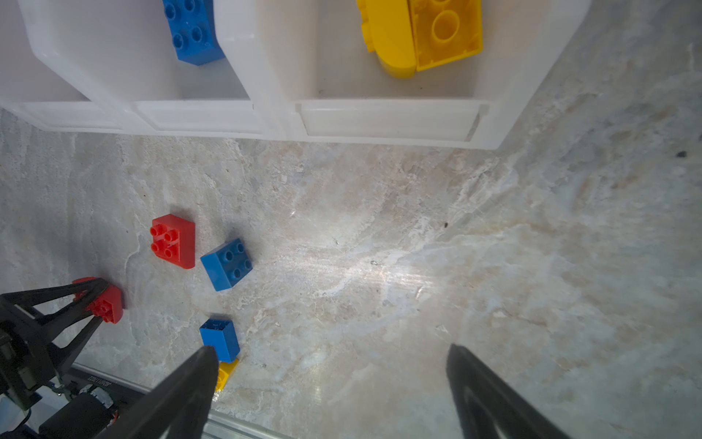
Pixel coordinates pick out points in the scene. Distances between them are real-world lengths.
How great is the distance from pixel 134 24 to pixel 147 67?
0.024m

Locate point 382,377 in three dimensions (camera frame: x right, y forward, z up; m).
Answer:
(0.045, 0.232, -0.139)

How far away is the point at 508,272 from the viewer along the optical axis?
0.174m

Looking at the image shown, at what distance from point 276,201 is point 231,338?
15.9cm

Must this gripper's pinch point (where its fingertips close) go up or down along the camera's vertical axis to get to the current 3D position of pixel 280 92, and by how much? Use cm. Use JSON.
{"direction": "up", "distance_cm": 11.0}

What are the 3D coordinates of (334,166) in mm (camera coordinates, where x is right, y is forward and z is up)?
(0, 187, 38)

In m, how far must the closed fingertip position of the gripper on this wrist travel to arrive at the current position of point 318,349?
0.166

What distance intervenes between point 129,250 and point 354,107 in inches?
11.87

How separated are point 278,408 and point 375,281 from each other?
204mm

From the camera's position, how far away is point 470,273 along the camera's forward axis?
0.595 feet

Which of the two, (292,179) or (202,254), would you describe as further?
(202,254)

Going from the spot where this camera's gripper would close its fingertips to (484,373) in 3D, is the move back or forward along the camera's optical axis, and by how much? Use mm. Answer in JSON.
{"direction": "back", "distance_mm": 20}

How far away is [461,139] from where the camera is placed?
0.128 meters

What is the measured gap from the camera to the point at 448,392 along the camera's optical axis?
0.216 m

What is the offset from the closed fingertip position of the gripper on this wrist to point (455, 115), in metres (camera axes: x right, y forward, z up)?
(0.060, 0.025, 0.098)

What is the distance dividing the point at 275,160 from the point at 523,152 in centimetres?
17.2

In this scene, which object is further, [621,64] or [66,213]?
[66,213]

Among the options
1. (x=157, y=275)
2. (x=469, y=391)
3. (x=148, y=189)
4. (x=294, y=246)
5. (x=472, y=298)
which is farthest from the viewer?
(x=157, y=275)

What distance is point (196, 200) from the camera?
234mm

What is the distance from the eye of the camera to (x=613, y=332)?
0.543ft

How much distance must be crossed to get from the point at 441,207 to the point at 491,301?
0.077 m

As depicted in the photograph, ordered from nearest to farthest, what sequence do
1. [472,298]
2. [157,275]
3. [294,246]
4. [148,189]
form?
[472,298]
[294,246]
[148,189]
[157,275]

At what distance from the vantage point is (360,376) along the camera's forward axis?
239 millimetres

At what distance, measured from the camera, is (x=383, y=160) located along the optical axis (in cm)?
17.6

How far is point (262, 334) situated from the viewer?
260 mm

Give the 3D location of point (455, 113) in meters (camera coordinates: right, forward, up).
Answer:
(0.058, 0.119, 0.048)

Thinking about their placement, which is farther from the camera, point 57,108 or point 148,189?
point 148,189
